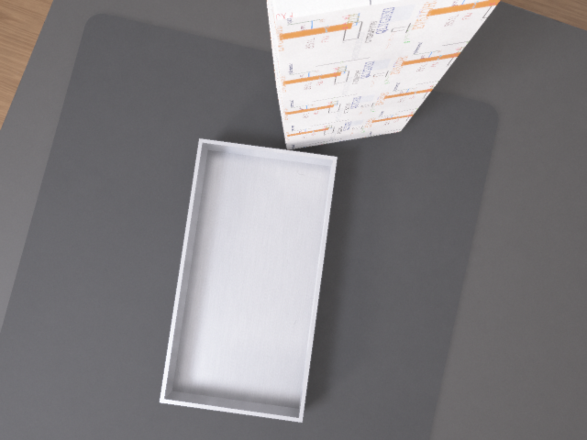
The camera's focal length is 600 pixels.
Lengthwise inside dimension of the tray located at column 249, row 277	0.162 m
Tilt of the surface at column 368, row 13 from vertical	0 deg
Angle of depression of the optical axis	85 deg
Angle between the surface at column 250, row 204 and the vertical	90 deg
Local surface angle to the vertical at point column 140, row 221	90 deg
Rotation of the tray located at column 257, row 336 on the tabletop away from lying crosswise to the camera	82 deg
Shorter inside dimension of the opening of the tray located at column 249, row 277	0.084 m
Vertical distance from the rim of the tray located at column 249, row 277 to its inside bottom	0.025 m
